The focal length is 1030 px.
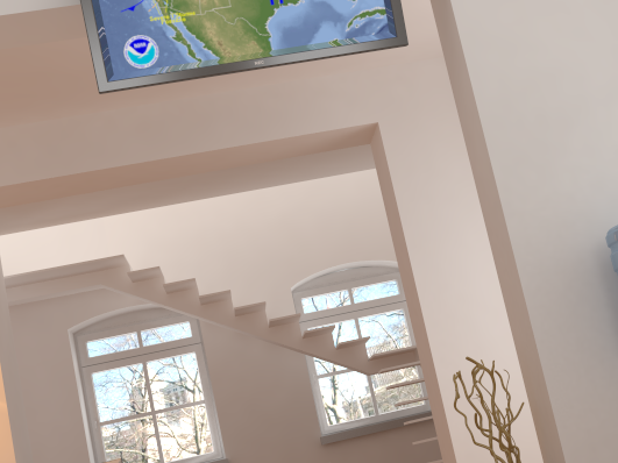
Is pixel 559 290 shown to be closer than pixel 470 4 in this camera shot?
Yes

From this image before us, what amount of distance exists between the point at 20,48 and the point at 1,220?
3.54 m

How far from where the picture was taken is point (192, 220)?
36.4 feet

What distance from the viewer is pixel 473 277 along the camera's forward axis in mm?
7070

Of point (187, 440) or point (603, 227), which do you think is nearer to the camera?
point (603, 227)

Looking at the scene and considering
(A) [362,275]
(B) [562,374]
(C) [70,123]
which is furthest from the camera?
(A) [362,275]

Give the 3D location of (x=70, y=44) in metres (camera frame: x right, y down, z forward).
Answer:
(-1.35, -1.06, 6.08)

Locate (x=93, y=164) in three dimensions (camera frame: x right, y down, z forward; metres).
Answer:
(-1.43, -0.45, 7.11)

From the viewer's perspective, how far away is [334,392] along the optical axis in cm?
1286

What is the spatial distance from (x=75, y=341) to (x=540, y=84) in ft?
24.5

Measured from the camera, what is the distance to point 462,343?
696 cm

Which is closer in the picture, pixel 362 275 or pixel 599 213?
pixel 599 213

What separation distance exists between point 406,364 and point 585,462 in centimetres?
507

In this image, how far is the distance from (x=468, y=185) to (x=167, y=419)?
6.68 m

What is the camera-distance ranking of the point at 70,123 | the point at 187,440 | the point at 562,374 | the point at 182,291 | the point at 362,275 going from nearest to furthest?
1. the point at 562,374
2. the point at 70,123
3. the point at 182,291
4. the point at 362,275
5. the point at 187,440

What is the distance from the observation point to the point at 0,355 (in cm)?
885

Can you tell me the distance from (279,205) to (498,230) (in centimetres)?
654

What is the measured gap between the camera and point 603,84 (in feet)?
15.7

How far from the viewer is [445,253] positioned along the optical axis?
7096mm

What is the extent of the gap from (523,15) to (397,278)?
674 centimetres

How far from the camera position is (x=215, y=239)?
1107 cm

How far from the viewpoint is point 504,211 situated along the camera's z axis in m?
4.63

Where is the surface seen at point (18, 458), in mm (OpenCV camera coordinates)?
(-2369, 1867, 8712)
